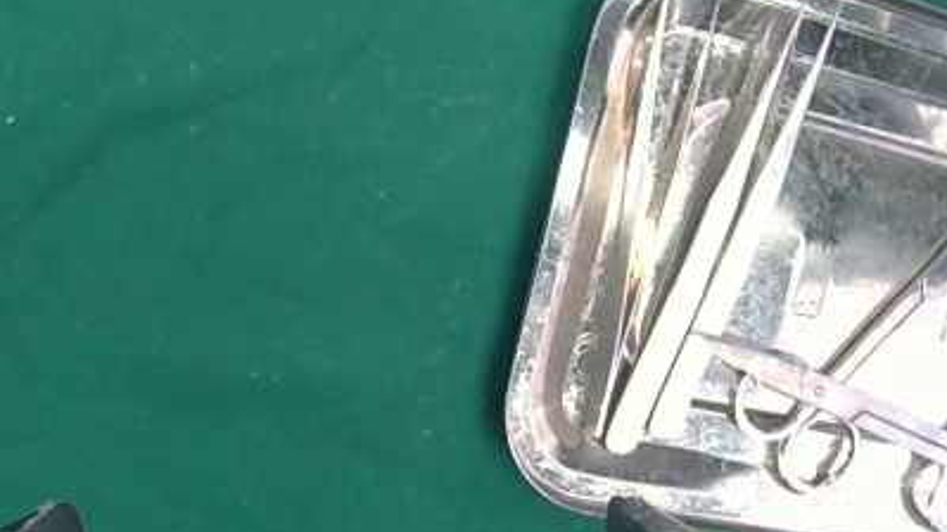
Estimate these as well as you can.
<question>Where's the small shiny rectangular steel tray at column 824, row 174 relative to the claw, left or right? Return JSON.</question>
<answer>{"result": "right"}</answer>
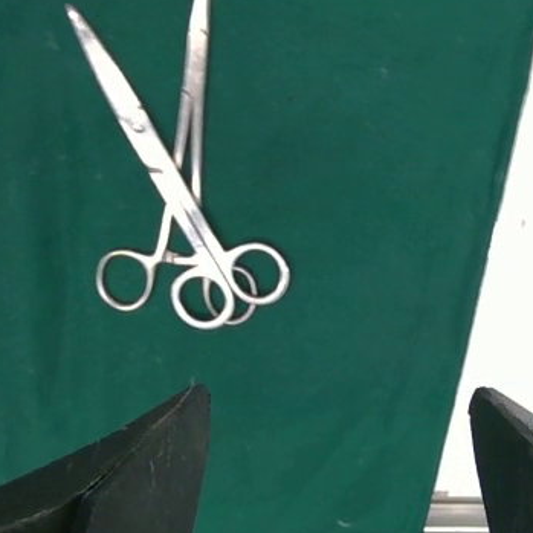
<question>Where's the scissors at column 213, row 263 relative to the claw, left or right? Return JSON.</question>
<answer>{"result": "left"}</answer>
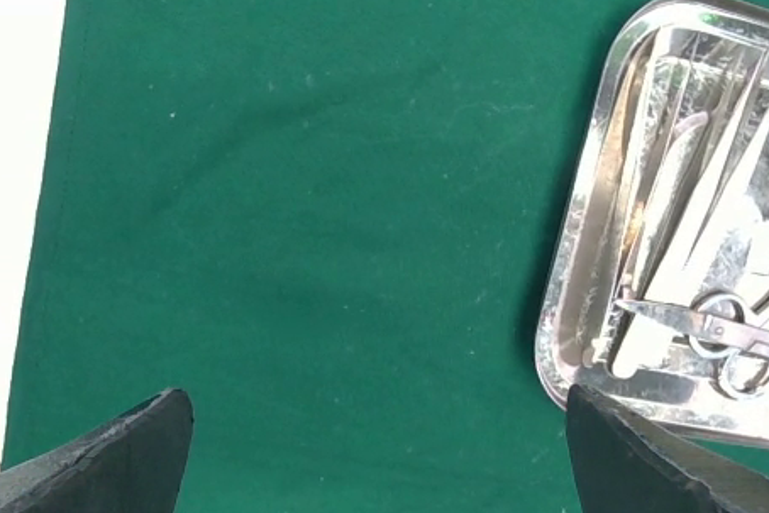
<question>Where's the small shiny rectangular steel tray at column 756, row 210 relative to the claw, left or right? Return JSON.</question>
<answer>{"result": "right"}</answer>
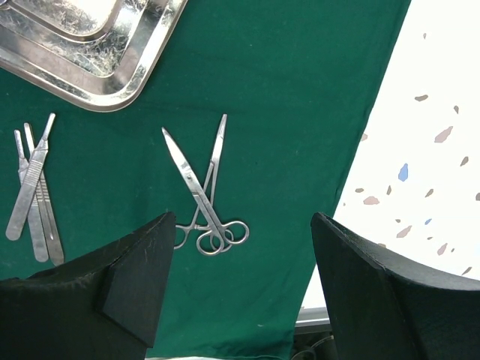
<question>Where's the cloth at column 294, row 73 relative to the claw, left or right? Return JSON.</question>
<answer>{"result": "right"}</answer>
